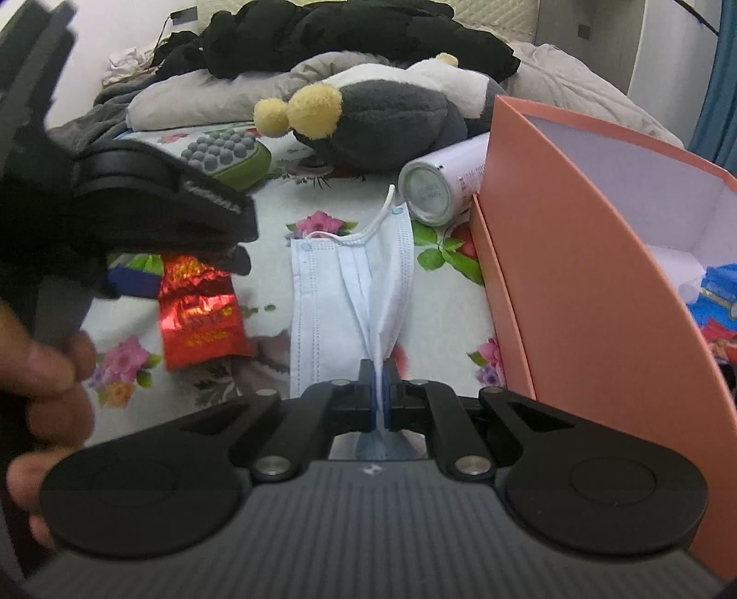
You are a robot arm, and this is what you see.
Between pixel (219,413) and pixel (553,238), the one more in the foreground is pixel (219,413).
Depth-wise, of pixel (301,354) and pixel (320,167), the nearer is pixel (301,354).
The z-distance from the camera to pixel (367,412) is 10.0 cm.
